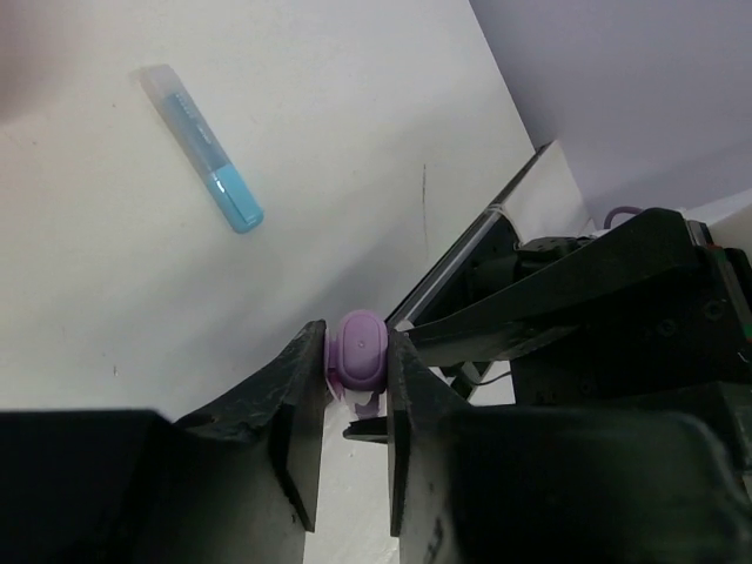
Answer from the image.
Q1. Whats the length of the blue marker @ [202, 146]
[cm]
A1. 12.2

Q2. If I'm looking through this camera, how far away is the blue marker @ [202, 146] in cm?
A2. 30.6

Q3. What's the grasp width for the blue marker @ [202, 146] in cm?
A3. 2.2

